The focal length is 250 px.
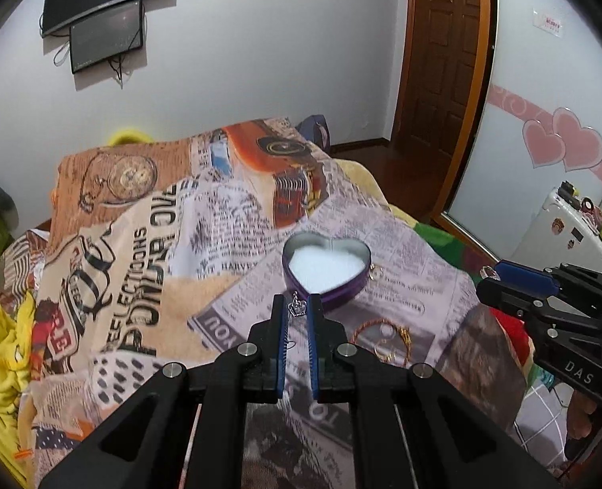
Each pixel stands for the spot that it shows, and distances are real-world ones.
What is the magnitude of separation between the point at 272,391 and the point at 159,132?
1428 millimetres

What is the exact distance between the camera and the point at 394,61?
4.982 feet

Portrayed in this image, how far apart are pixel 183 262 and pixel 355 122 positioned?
6.297 ft

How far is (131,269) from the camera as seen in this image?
26.4 cm

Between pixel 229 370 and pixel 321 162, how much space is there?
1.728 feet

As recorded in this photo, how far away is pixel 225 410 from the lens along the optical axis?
1.99 inches

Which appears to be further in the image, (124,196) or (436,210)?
(436,210)

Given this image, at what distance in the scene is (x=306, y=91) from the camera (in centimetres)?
139.1

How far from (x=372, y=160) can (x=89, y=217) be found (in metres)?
1.906

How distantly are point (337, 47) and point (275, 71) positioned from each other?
20.01 inches

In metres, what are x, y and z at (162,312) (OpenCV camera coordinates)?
(-0.142, 0.071, 0.217)

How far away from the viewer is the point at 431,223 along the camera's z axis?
1.258 metres

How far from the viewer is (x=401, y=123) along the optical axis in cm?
182.0

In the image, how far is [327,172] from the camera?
489mm

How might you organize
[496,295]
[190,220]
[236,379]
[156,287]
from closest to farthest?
[236,379], [496,295], [156,287], [190,220]

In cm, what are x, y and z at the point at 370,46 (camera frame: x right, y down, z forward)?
(52.8, -149.2, 134.2)

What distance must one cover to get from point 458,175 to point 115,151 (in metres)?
1.394

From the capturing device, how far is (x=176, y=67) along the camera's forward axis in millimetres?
893

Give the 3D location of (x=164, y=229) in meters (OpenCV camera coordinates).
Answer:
(-0.194, -0.020, 0.311)

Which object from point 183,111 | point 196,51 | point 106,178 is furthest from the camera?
point 183,111

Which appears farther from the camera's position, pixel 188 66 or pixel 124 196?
pixel 188 66

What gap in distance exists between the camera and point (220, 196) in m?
0.359

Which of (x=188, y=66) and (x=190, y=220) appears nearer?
(x=190, y=220)
